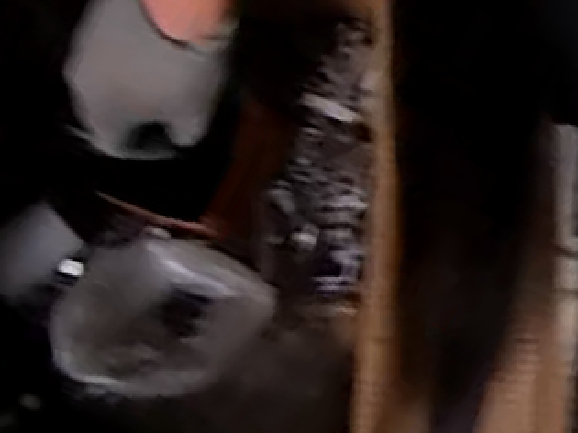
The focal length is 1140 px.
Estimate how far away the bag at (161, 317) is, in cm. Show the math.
Edges: (49, 317), (272, 317)
Real span ≈ 14.3 cm
Span in pixels = 272 - 49 = 223 px
Depth = focal length * real span / span in pixels = 1140 * 14.3 / 223 = 73.1 cm
